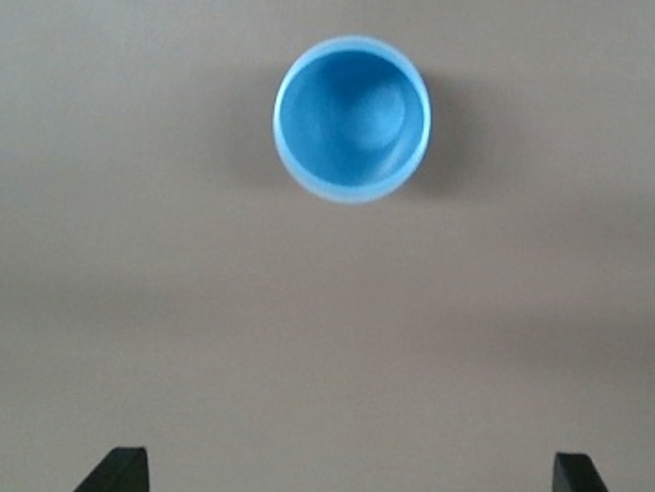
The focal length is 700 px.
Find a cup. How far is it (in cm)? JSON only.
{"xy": [352, 119], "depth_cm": 45.1}
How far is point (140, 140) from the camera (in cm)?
46.1
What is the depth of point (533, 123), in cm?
44.9
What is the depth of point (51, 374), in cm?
49.7
